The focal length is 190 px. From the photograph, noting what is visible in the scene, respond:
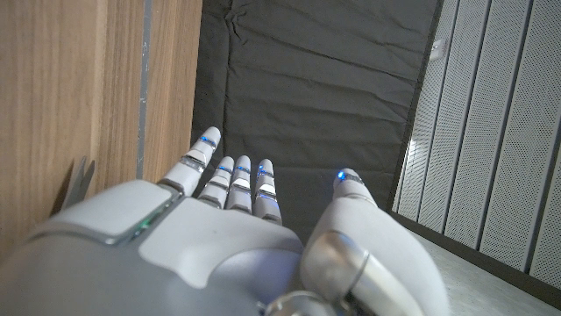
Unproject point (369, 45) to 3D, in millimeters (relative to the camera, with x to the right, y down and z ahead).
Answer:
(347, -406, 727)

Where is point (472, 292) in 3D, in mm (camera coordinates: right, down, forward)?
(869, 532, 860)

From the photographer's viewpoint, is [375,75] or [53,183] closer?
[53,183]

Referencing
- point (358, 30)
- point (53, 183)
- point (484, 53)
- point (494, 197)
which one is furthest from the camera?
point (484, 53)

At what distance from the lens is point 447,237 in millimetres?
1288

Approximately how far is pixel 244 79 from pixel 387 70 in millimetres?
558

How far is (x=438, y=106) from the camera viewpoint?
1434mm

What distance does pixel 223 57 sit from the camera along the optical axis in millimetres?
589

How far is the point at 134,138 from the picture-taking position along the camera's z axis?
0.250 meters

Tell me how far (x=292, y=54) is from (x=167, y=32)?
0.436 m

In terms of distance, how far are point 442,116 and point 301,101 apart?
4.335ft

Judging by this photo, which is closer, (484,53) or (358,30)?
(358,30)

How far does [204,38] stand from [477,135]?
5.211 feet

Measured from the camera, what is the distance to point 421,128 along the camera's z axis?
1555 millimetres

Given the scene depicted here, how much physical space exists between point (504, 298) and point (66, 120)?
149.4 centimetres

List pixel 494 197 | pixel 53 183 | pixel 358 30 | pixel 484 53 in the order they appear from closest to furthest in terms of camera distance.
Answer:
pixel 53 183 < pixel 358 30 < pixel 494 197 < pixel 484 53

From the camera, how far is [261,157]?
67.7 cm

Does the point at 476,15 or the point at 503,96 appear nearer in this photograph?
the point at 503,96

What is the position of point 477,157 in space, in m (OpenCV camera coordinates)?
(1.226, -0.029, 1.186)

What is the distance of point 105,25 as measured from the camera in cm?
18.0

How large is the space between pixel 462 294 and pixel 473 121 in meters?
0.959

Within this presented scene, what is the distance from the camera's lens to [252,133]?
655mm

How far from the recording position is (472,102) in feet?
4.041
